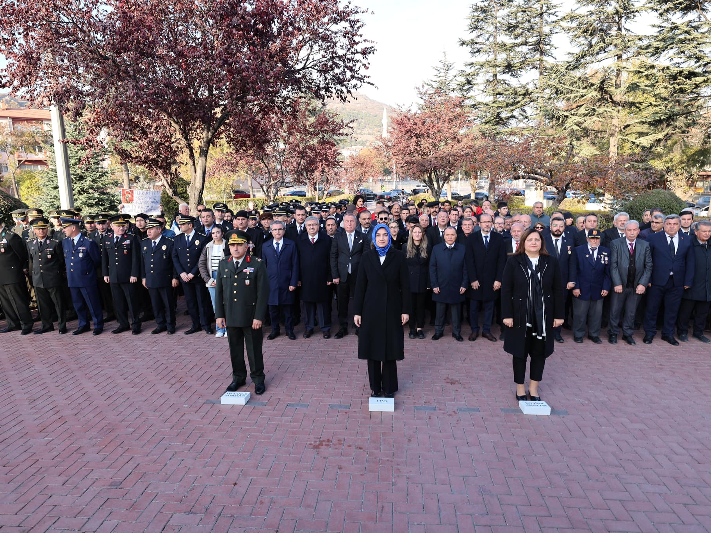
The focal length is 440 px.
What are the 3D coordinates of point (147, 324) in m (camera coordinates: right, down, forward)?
(-4.05, 1.12, 8.65)

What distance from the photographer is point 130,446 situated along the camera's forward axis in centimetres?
438

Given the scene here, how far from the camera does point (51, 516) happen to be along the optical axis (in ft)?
11.4

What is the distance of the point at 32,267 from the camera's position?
8.00 m

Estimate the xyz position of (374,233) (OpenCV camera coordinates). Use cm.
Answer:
(25, -43, 561)

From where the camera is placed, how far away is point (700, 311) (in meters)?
7.38

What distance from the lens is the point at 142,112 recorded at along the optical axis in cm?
909

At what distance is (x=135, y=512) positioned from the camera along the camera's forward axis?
347cm

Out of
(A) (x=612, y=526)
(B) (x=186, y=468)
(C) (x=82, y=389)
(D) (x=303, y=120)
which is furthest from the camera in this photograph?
(D) (x=303, y=120)

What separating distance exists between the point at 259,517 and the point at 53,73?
9356 millimetres

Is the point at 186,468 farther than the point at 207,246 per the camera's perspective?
No

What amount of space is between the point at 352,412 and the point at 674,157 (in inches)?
1147

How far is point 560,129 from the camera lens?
25.0 metres

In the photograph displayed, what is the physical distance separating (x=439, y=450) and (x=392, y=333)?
4.38ft

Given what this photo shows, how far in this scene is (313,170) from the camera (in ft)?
69.0

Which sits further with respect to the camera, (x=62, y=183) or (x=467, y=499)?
(x=62, y=183)

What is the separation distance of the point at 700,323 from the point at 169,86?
10.8m

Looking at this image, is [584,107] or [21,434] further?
[584,107]

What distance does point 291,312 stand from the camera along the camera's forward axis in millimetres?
7633

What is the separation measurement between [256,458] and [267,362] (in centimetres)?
249

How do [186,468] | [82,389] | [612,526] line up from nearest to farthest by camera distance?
[612,526]
[186,468]
[82,389]

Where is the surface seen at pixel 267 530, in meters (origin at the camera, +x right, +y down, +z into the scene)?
(-0.65, 1.94, 3.25)

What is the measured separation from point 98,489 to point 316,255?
181 inches
